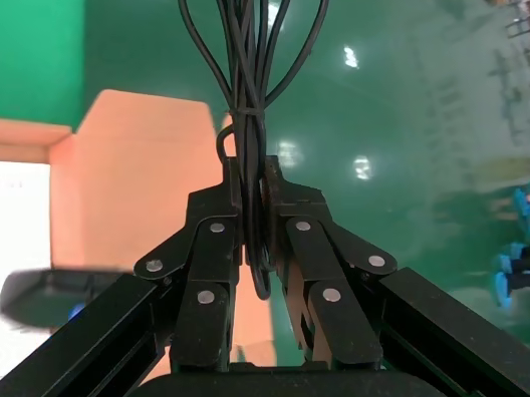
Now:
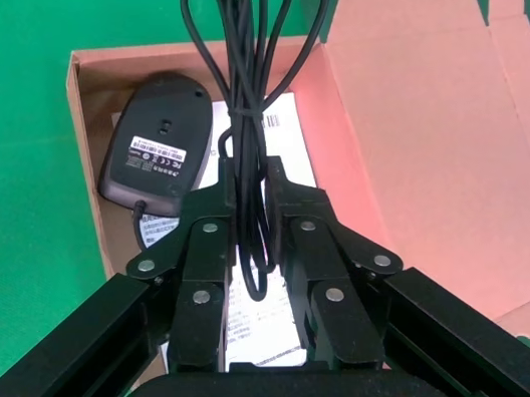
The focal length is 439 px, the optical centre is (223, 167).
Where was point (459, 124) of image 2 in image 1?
[172, 213]
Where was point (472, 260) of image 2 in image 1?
hidden
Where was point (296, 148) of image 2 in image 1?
[38, 210]
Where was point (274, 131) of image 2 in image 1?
[21, 193]
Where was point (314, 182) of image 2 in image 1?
[47, 241]
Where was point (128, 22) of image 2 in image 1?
out of view
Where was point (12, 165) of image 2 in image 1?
out of view
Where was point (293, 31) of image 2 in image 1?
[66, 114]
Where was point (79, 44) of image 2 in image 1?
out of view
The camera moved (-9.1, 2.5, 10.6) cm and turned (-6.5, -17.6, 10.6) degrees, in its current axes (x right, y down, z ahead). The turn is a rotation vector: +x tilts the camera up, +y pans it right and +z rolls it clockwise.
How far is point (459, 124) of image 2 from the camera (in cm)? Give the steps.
Same point in image 1: (172, 213)
Lens distortion: small
With the camera's turn undone = (172, 213) rotated by (6.5, 17.6, -10.6) degrees = (312, 159)
Shift in x = 312 - 459 = -147 px
Pixels from centre = 312 - 223 = 89 px
Depth = (focal length · move right - pixels from centre · move ahead) / shift = (439 · (-9.1) - 89 · 10.6) / (-147) = (-3994.9 - 943.4) / (-147) = -4938.3 / (-147) = 33.6 cm
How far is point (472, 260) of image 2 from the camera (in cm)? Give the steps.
Same point in image 1: hidden, so can't triangulate
Depth by eye ≈ 31.2 cm
